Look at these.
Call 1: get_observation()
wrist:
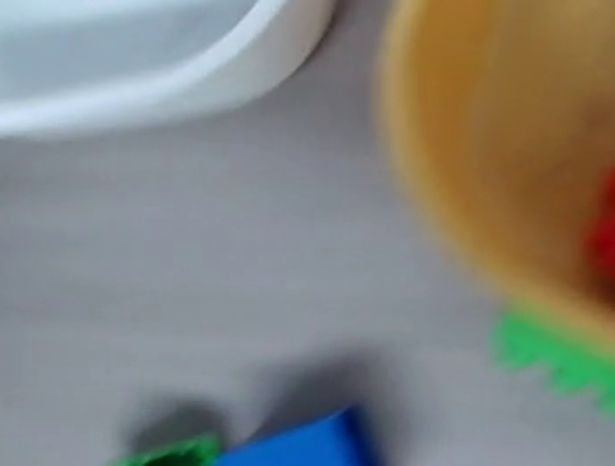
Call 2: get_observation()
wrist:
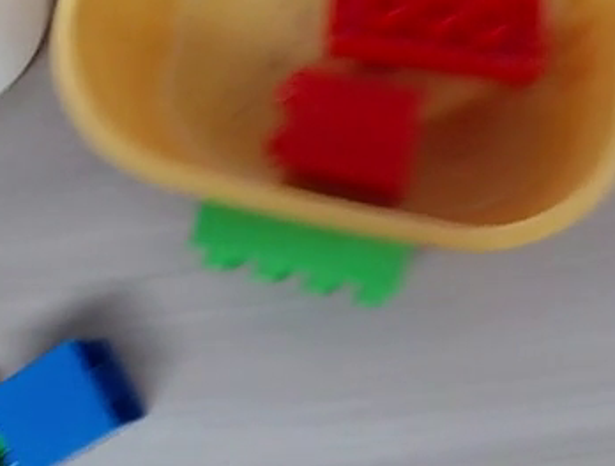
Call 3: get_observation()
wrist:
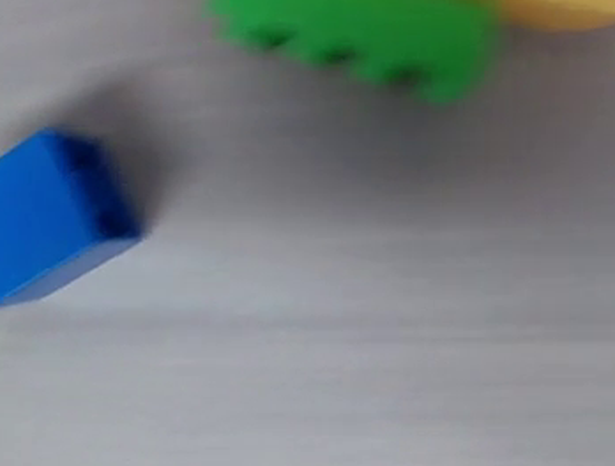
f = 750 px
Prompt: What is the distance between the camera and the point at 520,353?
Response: 18.2 cm

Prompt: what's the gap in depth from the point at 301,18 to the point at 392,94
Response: 2.7 cm

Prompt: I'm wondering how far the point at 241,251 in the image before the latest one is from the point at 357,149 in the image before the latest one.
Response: 4.5 cm

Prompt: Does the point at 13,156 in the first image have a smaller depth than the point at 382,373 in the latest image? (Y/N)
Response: N

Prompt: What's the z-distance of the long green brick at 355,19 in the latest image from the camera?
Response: 15.6 cm

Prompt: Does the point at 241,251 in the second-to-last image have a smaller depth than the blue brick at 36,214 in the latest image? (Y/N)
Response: N

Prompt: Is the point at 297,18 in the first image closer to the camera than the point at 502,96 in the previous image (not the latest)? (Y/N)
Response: Y

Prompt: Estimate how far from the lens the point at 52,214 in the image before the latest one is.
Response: 25.7 cm

